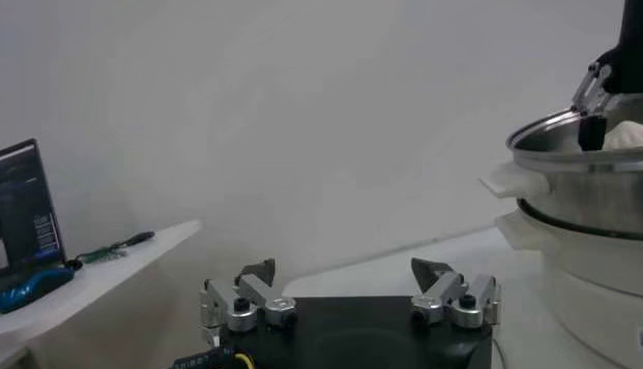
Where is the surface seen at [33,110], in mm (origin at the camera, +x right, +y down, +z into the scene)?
(-688, -178, 814)

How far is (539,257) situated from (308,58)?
0.546 m

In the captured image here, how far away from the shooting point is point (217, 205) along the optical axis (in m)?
0.790

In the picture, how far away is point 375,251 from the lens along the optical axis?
754 millimetres

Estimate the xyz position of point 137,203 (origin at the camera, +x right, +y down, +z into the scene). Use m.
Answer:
(-0.446, 0.045, 0.824)

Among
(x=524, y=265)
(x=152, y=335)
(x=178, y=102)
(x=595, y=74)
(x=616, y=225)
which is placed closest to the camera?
(x=616, y=225)

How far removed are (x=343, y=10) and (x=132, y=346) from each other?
0.994 meters

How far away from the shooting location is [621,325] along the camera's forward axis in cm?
29.3

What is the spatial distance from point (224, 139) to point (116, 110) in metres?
0.266

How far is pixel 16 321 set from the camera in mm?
387

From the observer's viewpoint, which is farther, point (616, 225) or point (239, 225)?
point (239, 225)

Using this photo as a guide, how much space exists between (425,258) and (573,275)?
34.3cm

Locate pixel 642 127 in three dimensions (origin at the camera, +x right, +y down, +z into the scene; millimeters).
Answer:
(356, -63, 374)

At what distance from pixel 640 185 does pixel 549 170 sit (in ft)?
0.216

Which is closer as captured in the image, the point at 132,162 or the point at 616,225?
the point at 616,225

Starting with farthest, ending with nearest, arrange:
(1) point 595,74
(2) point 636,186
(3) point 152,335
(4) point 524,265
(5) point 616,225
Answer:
1. (3) point 152,335
2. (4) point 524,265
3. (1) point 595,74
4. (5) point 616,225
5. (2) point 636,186

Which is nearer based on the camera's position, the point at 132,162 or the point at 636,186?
the point at 636,186

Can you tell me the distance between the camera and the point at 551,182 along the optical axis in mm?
306

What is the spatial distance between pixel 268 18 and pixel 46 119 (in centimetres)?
59.6

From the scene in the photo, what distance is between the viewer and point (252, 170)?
2.490 ft

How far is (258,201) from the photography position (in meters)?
0.772

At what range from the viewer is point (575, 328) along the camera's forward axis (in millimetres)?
349

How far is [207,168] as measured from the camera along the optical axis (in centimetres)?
77.5
